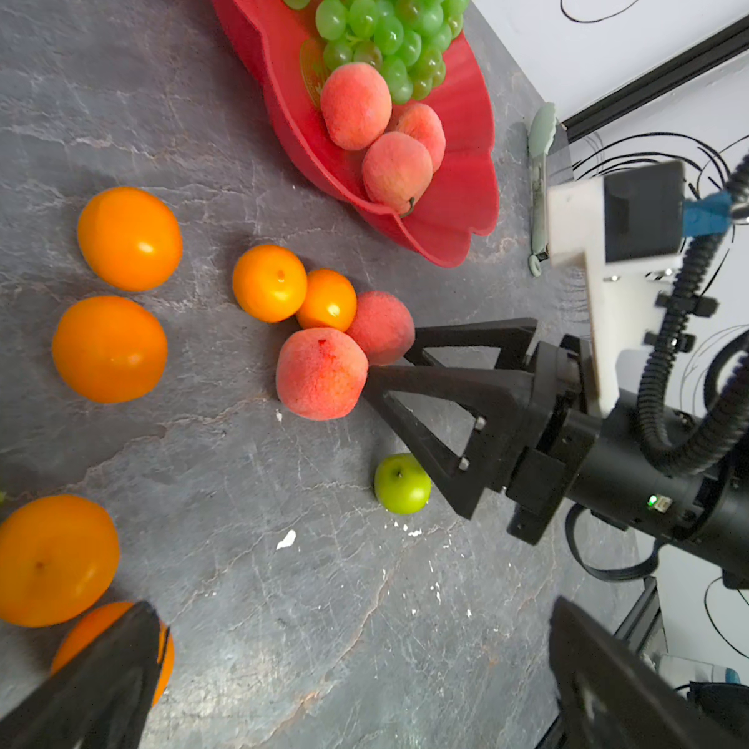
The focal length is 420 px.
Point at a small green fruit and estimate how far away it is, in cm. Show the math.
Pixel: (401, 484)
Opposite edges: (383, 460), (419, 510)
Size in the image = √((419 − 383)² + (510 − 460)²) = 62 px
Physical size ≈ 3.2 cm
Distance = focal length × physical size ÷ size in the image = 420 × 3.2 ÷ 62 = 21.7 cm
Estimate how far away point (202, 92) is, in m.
0.201
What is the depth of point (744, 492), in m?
0.169
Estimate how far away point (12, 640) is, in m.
0.122
